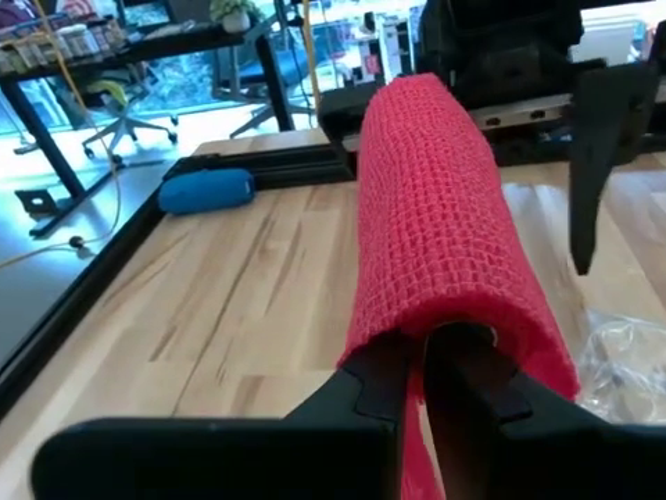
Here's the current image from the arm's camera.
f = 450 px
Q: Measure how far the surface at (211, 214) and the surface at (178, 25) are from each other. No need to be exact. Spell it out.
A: one hundred eighty-eight centimetres
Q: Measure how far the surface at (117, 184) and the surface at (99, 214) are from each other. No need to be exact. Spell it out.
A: twenty-four centimetres
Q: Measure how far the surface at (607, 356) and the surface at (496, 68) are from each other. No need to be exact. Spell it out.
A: twenty-one centimetres
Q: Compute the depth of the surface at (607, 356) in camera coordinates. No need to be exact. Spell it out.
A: twenty-nine centimetres
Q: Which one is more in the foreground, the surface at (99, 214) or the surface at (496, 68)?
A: the surface at (496, 68)
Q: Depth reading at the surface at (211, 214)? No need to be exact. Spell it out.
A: fifty-six centimetres
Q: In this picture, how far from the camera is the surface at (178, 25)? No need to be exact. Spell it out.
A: two hundred seven centimetres
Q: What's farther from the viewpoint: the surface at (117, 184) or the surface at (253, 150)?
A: the surface at (117, 184)
